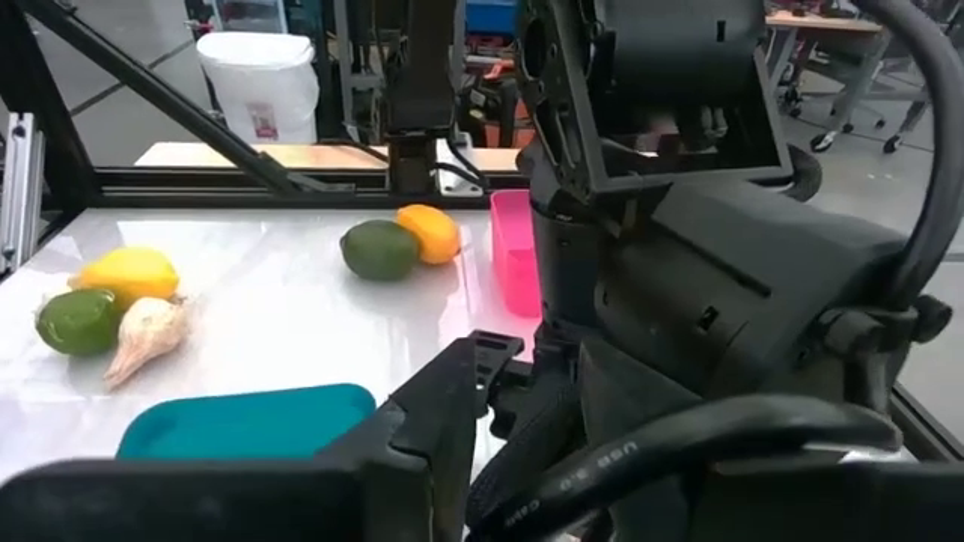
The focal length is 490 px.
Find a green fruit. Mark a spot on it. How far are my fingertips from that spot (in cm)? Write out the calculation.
Where the fingertips would meet: pixel (532, 357), depth ≈ 10.9 cm
Green fruit: pixel (380, 246), depth ≈ 44.7 cm
Forward = object depth − fingertip depth = 44.7 − 10.9 = 33.8 cm
Right of the fingertips ≈ -10.7 cm
Down from the fingertips ≈ -4.4 cm
Straight-line distance = √(forward² + right² + down²) = √(33.8² + (-10.7)² + (-4.4)²) = 35.7 cm
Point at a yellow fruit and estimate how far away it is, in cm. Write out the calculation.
Pixel: (430, 225)
Edges: (415, 204), (449, 260)
Span in the image = √((449 − 415)² + (260 − 204)²) = 66 px
Physical span ≈ 6.4 cm
Depth = focal length × physical span / span in the image = 490 × 6.4 / 66 = 47.5 cm
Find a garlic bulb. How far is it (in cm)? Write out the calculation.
Pixel: (152, 333)
Edges: (125, 314), (154, 357)
Span in the image = √((154 − 125)² + (357 − 314)²) = 52 px
Physical span ≈ 3.8 cm
Depth = focal length × physical span / span in the image = 490 × 3.8 / 52 = 35.8 cm
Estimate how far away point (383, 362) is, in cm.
39.0
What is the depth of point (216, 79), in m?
2.112
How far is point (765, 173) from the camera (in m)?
0.162
